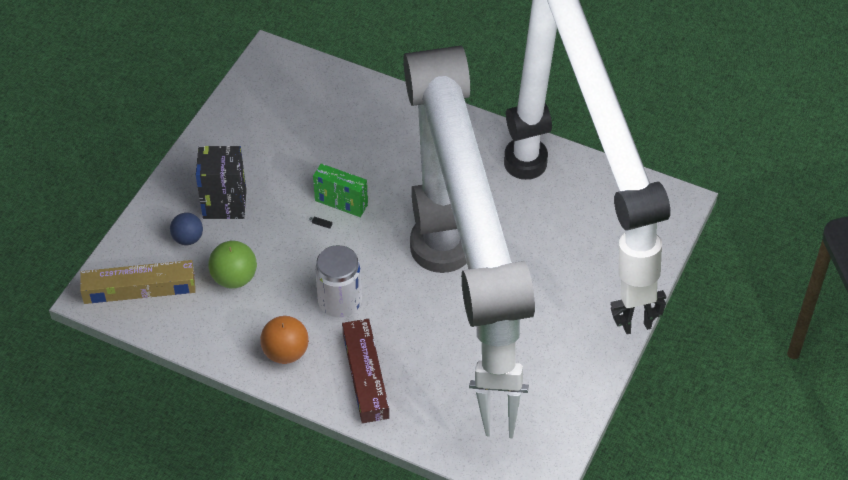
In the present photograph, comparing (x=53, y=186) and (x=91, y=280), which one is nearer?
(x=91, y=280)

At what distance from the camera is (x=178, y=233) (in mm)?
2876

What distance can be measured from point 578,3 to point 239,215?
0.747 metres

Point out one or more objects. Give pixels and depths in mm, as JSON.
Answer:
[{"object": "box", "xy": [137, 282], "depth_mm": 2819}]

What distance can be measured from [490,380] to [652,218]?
339mm

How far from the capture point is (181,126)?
4.214m

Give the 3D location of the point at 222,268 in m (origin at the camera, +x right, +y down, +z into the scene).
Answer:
(-0.336, 0.048, 2.806)

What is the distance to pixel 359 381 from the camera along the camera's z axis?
2705 millimetres

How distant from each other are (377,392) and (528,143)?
549mm

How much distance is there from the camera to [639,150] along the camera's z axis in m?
4.167

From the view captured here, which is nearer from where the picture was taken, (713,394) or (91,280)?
(91,280)

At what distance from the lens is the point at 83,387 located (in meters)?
3.746

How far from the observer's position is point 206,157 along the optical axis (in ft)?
9.438

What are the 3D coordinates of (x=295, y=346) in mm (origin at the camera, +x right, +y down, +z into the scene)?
(-208, 172, 2720)

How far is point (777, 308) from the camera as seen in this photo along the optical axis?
387.8 centimetres

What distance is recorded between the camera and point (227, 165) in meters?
2.866

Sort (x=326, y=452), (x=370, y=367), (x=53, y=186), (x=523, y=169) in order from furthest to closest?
1. (x=53, y=186)
2. (x=326, y=452)
3. (x=523, y=169)
4. (x=370, y=367)

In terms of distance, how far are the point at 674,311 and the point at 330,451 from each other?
86.2 centimetres
